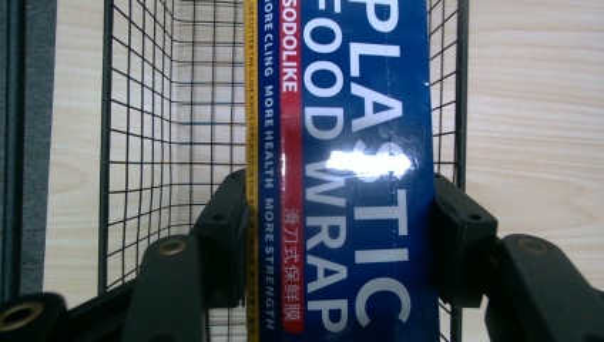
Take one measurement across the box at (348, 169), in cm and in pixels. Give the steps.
Real size ~ 5.0 cm
Endpoints: (249, 171), (432, 169)
Apparent size = sqrt((432 - 249)**2 + (171 - 169)**2) = 183 px
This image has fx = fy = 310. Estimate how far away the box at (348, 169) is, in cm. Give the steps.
Distance from the camera = focal length * real size / apparent size = 310 * 5.0 / 183 = 8.5 cm
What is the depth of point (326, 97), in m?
0.08
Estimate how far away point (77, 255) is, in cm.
19.5
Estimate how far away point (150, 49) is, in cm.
19.6
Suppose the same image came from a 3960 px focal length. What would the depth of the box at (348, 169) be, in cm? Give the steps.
Distance from the camera = focal length * real size / apparent size = 3960 * 5.0 / 183 = 108.2 cm
